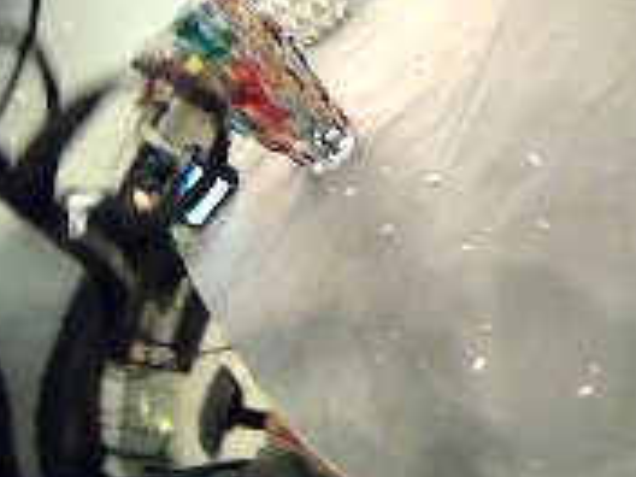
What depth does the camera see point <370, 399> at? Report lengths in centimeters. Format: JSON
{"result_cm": 18.9}

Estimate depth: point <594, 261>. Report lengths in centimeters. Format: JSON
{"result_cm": 11.2}

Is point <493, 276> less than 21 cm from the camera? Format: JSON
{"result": true}

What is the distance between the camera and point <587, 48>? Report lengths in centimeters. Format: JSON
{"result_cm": 12.3}

